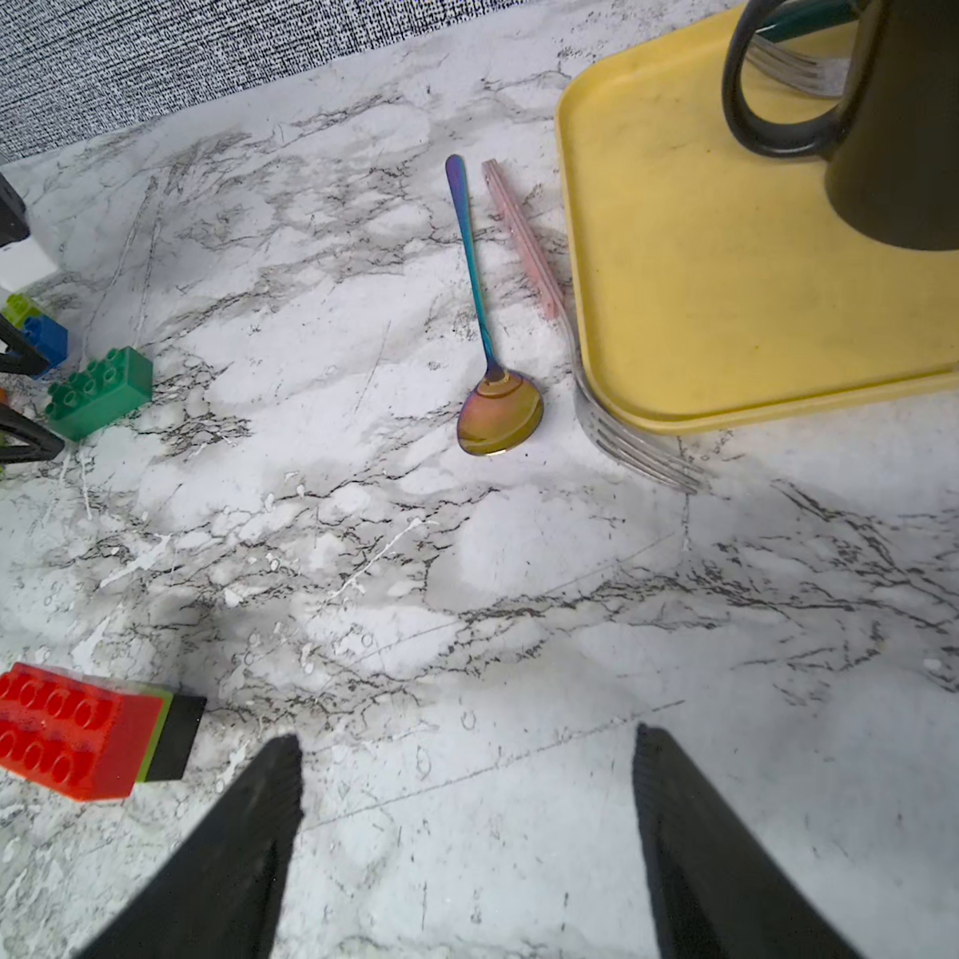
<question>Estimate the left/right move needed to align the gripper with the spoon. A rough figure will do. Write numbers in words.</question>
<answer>seventeen millimetres to the right</answer>
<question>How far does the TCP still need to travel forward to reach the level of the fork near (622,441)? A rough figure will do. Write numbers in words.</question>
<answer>one hundred twenty-eight millimetres</answer>
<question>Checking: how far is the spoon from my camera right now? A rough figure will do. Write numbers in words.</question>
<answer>two hundred thirty-six millimetres</answer>
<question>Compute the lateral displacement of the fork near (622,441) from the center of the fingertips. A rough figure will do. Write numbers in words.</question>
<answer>sixty millimetres to the right</answer>
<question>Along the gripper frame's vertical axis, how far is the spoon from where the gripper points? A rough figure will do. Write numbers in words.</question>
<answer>five millimetres up</answer>
